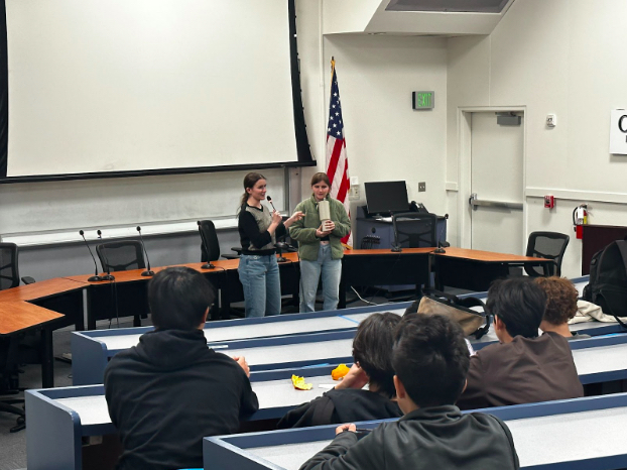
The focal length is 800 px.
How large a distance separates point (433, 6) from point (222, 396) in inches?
280

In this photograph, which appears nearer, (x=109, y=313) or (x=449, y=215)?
(x=109, y=313)

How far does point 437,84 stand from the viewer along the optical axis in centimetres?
989

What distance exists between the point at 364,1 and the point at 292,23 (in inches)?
32.1

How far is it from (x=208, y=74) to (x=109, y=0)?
121 cm

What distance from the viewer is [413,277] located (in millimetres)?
8031

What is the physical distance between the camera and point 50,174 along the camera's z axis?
24.6 ft

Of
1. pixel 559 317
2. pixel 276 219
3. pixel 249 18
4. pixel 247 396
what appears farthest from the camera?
pixel 249 18

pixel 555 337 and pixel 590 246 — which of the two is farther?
pixel 590 246

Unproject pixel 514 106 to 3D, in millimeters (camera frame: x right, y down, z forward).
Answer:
(2281, -1458, 9031)

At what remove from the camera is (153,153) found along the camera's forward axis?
26.4ft

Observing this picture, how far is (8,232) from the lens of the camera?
7398 millimetres

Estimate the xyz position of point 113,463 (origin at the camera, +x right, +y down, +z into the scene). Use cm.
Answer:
(-83, 94, 329)

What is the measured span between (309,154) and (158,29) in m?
2.15

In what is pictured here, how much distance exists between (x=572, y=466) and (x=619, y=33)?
6393mm

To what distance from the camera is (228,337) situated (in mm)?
4254

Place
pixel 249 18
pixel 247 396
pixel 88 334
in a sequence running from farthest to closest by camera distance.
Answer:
pixel 249 18, pixel 88 334, pixel 247 396

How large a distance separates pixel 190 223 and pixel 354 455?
6833 millimetres

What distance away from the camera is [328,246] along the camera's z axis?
670cm

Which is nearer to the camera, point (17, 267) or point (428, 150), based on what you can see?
point (17, 267)

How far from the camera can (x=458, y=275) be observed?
7.82 m

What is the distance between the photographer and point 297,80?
8.81 metres

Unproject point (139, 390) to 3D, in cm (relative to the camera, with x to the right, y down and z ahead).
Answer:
(-57, 51, 262)
